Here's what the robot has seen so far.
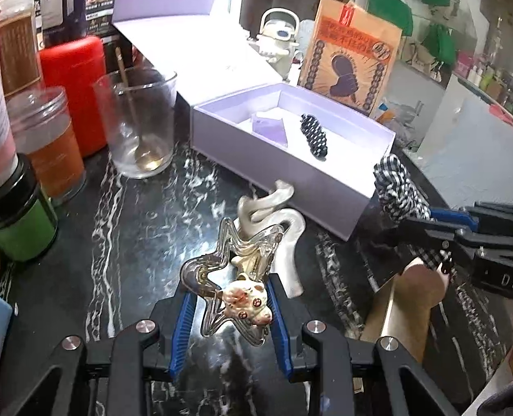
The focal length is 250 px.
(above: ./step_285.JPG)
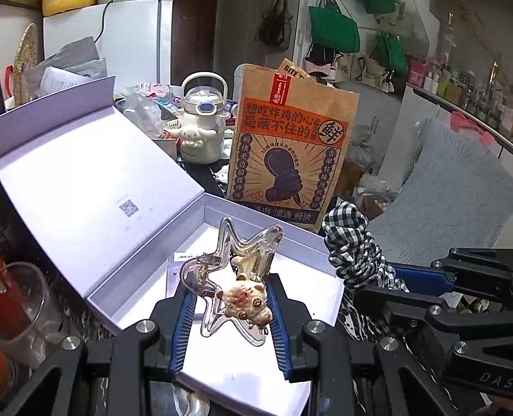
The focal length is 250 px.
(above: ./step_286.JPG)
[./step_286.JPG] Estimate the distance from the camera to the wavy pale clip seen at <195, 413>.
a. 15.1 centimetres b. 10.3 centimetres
a. 15.1 centimetres

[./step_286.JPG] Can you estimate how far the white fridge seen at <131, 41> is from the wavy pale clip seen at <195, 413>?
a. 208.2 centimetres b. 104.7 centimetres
b. 104.7 centimetres

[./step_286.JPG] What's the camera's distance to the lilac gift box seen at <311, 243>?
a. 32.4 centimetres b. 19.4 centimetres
a. 32.4 centimetres

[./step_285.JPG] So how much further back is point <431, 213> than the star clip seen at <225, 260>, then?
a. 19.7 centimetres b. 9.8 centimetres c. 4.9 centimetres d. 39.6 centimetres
c. 4.9 centimetres

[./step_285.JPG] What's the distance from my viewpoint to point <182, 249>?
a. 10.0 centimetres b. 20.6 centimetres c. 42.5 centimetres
b. 20.6 centimetres

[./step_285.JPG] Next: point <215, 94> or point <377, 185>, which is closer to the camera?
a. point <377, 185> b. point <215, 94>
a. point <377, 185>

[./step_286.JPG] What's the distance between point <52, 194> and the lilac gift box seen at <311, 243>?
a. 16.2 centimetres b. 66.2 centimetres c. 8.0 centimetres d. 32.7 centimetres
d. 32.7 centimetres

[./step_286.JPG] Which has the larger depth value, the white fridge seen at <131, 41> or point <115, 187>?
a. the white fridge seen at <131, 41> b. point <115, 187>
a. the white fridge seen at <131, 41>

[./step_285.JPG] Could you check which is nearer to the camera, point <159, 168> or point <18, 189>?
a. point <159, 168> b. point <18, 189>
b. point <18, 189>

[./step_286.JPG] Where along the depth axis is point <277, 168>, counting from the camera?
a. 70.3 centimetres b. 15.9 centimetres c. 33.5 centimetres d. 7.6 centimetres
c. 33.5 centimetres

